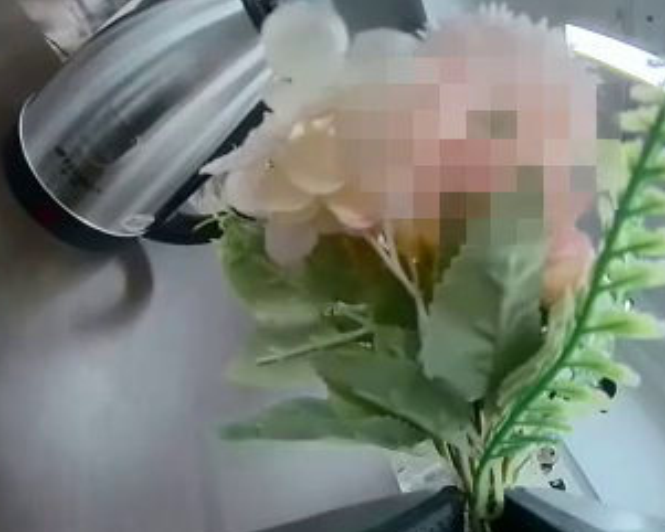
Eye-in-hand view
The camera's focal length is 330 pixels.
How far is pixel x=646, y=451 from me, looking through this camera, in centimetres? The depth is 235.5 centimetres.
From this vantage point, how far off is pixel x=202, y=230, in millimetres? The depth is 325 millimetres.
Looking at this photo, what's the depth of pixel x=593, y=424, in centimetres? 293.6 centimetres from the camera.
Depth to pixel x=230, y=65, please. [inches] Its depth is about 9.5 inches.
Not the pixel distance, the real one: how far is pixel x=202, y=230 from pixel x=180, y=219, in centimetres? My estimate is 2.2 centimetres.
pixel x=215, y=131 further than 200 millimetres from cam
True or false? true
